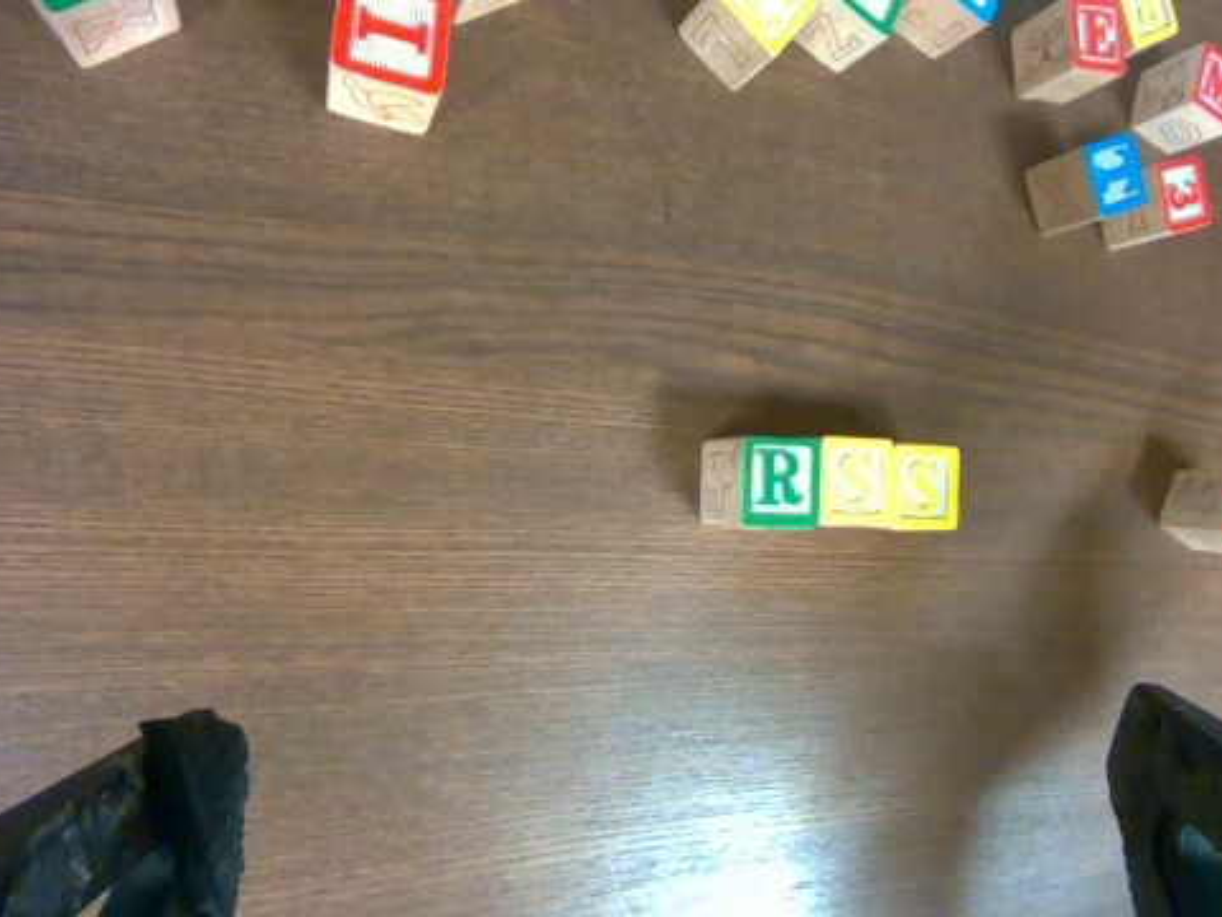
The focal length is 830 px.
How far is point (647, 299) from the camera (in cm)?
29.1
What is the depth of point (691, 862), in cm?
29.7
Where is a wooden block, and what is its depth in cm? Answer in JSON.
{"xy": [1220, 510], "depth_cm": 37.0}
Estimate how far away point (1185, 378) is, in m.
0.401
